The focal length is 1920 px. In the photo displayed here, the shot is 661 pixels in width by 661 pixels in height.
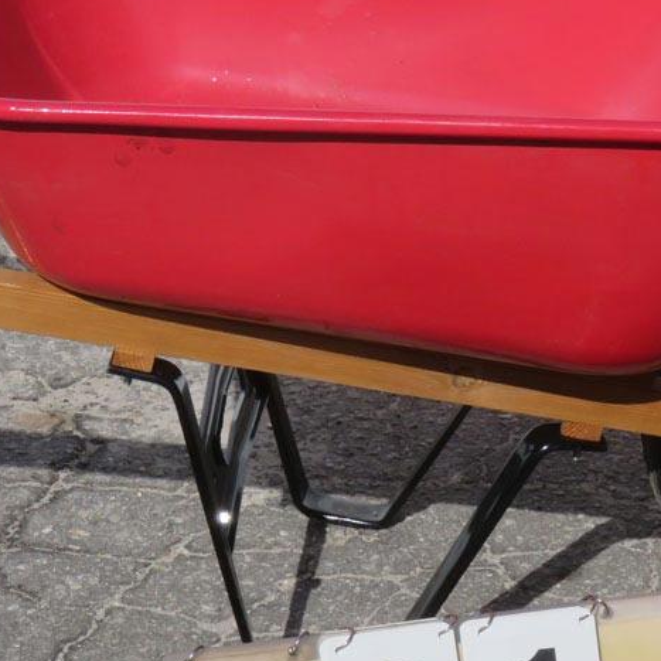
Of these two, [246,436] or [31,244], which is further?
[246,436]

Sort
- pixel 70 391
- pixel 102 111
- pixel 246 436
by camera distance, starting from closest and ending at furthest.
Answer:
pixel 102 111 → pixel 246 436 → pixel 70 391

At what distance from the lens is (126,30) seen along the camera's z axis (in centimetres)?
320

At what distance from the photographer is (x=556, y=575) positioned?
3.19 metres

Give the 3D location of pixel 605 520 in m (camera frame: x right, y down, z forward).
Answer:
(0.48, 0.33, 3.33)

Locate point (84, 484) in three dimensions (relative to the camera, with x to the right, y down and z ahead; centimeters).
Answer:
(-45, 28, 350)

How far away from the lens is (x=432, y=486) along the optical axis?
3465mm

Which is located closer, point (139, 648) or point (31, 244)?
point (31, 244)

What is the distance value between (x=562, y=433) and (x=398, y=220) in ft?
1.44

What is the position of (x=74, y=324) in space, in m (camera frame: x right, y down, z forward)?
(-0.34, -0.01, 2.55)

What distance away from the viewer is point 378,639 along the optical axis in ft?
7.49

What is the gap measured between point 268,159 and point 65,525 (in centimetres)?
125

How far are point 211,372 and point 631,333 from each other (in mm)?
898

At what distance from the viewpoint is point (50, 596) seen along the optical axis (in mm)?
3171

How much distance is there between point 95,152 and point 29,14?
831 millimetres

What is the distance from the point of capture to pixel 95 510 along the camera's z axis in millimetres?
3413

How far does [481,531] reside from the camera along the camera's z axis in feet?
8.64

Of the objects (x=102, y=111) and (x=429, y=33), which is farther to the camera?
(x=429, y=33)

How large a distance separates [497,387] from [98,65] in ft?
3.34

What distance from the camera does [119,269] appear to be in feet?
8.04

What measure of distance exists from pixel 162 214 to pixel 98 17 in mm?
892

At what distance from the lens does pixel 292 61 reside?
3.20 metres

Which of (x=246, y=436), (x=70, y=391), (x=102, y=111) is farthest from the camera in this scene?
(x=70, y=391)
